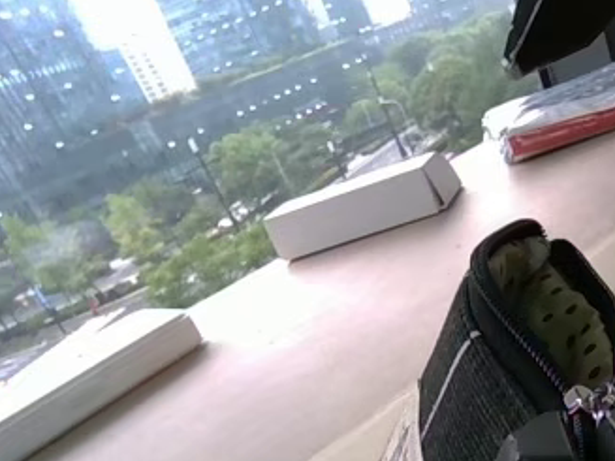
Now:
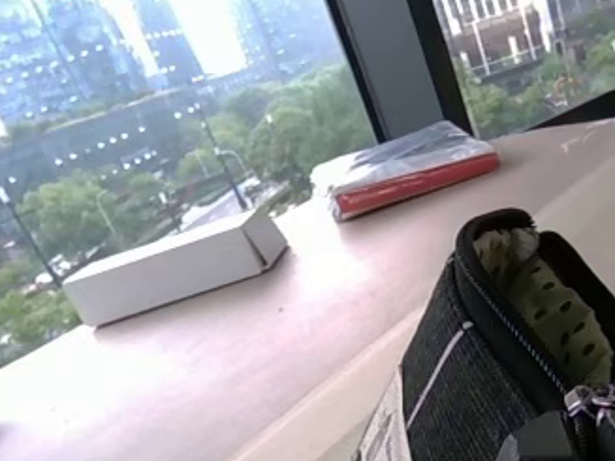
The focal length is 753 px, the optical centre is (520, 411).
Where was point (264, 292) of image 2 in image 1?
[442, 230]
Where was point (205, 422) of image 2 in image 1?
[398, 345]
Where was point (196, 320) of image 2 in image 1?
[380, 255]
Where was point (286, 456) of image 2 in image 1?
hidden
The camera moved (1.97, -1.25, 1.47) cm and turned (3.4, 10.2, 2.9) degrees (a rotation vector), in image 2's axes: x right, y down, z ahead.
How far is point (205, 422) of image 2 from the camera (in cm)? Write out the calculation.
Same point in image 1: (398, 345)
Lens distortion: small
With the camera's turn undone = (398, 345) rotated by (-3.4, -10.2, -2.9) degrees = (253, 398)
Parallax in x = 253 - 205 = 48 px
Pixels from centre = 253 - 520 = -267 px
Depth = (focal length * move right - pixels from centre * move ahead) / parallax = (753 * 1.97 - (-267) * 1.47) / 48 = (1483.41 - (-392.49)) / 48 = 1875.9 / 48 = 39.1 cm
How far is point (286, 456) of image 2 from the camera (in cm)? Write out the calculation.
Same point in image 1: hidden, so can't triangulate
Depth by eye: about 32.6 cm
